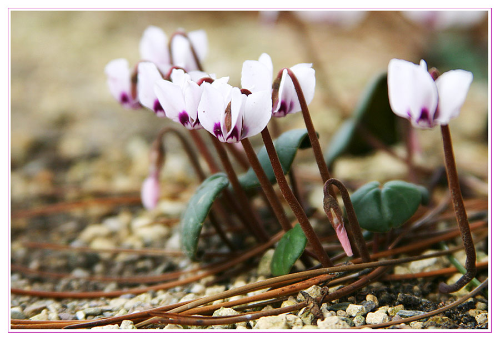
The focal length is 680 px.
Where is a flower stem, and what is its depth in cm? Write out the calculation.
Position in the image: (458, 214)
Edges: (446, 124), (464, 284)
Size in pixels = sqrt((464 - 446)**2 + (284 - 124)**2) = 161 px
Actual size ~ 4.3 cm
Distance = focal length * actual size / size in pixels = 680 * 4.3 / 161 = 18.2 cm
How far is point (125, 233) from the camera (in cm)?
26.2
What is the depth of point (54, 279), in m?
0.234
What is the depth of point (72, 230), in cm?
26.8
